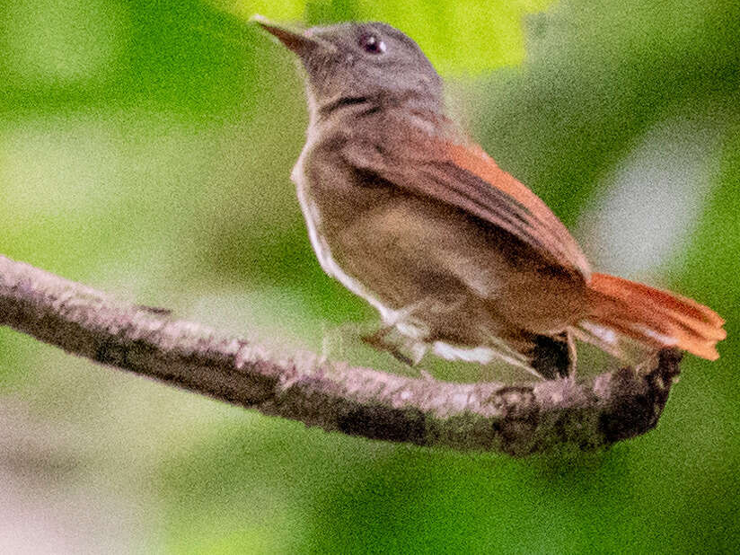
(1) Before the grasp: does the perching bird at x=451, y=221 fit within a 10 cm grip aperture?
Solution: Yes.
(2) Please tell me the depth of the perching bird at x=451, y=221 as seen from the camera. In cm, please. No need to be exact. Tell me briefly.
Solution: It's about 28 cm away.
